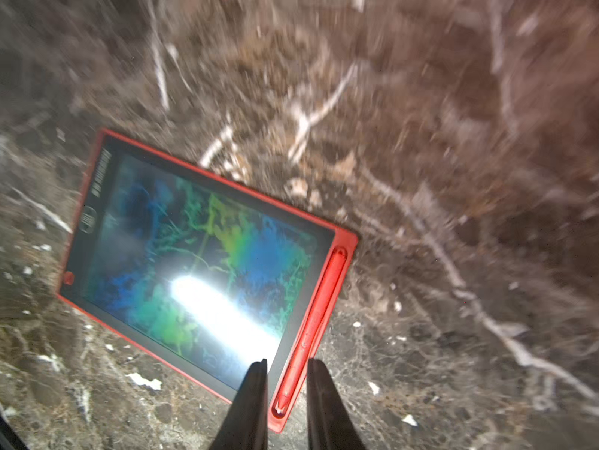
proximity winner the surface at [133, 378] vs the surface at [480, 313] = the surface at [480, 313]
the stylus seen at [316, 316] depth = 16.9 centimeters
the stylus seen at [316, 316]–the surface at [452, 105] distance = 14.8 centimeters
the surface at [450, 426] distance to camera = 15.9 centimeters
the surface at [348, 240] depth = 16.6 centimeters
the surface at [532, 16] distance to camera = 15.4 centimeters
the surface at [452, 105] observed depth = 16.0 centimeters
